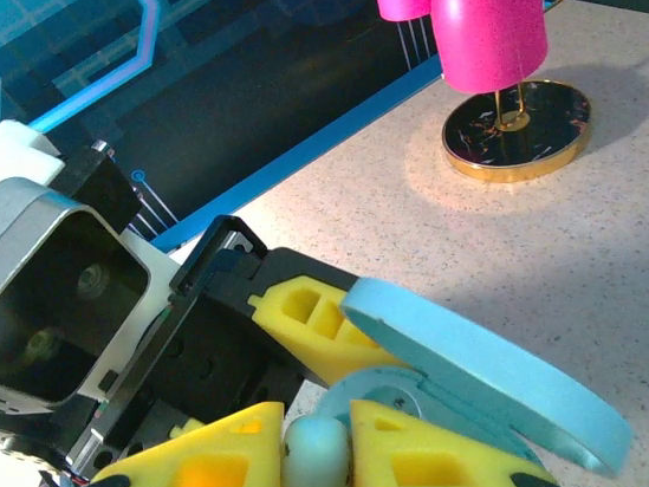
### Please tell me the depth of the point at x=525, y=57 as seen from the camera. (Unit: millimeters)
approximately 356 mm

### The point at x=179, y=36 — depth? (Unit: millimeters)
approximately 560 mm

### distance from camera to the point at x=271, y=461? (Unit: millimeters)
approximately 66 mm

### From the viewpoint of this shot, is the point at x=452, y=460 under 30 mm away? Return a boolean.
false

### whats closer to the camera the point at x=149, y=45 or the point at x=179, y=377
the point at x=179, y=377

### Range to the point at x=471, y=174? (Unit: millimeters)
approximately 516 mm

